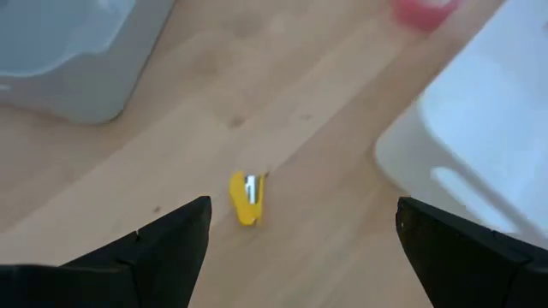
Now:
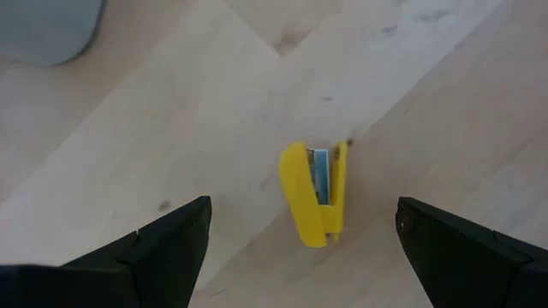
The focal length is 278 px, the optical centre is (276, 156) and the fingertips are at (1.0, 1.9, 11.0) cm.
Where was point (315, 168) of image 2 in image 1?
[248, 185]
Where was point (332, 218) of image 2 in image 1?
[257, 209]
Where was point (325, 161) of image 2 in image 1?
[253, 181]
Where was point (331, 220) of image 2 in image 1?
[256, 210]
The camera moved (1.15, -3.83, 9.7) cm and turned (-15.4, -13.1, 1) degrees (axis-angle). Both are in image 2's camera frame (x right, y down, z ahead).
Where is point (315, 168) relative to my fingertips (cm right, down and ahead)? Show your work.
Same point in image 1: (248, 185)
Lens distortion: small
Corrected for the turn = (248, 185) rotated by (15.4, 13.1, -1) degrees = (312, 109)
Parallax in y = 109 - 168 = -59 px
Pixels from centre = 109 - 156 = -47 px
Depth = (focal length * move down - pixels from centre * move ahead) / parallax = (278 * (-3.83) - (-47) * 9.7) / (-59) = (-1064.74 - (-455.9)) / (-59) = -608.84 / (-59) = 10.3 cm
Right of the camera = (x - centre x) * depth / focal length = (315 - 276) * 10.3 / 278 = 1.4 cm
Down from the camera = (y - centre y) * depth / focal length = (168 - 156) * 10.3 / 278 = 0.4 cm
From the fingertips = (right, down, depth) - fingertips = (1.4, 0.4, 10.3) - (1.0, 1.9, 11.0) = (0.4, -1.5, -0.7) cm
If I closed now, would that point be between the fingertips? maybe
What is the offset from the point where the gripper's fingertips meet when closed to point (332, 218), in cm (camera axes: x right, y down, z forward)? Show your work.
Same point in image 1: (257, 209)
Lens distortion: small
Corrected for the turn = (257, 209) rotated by (15.4, 13.1, -1) degrees = (321, 133)
Parallax in y = 133 - 218 = -85 px
Pixels from centre = 133 - 156 = -23 px
Depth = (focal length * move down - pixels from centre * move ahead) / parallax = (278 * (-3.83) - (-23) * 9.7) / (-85) = (-1064.74 - (-223.1)) / (-85) = -841.64 / (-85) = 9.9 cm
Right of the camera = (x - centre x) * depth / focal length = (332 - 276) * 9.9 / 278 = 2.0 cm
Down from the camera = (y - centre y) * depth / focal length = (218 - 156) * 9.9 / 278 = 2.2 cm
From the fingertips = (right, down, depth) - fingertips = (2.0, 2.2, 9.9) - (1.0, 1.9, 11.0) = (1.0, 0.3, -1.1) cm
If I closed now, would that point be between the fingertips? yes
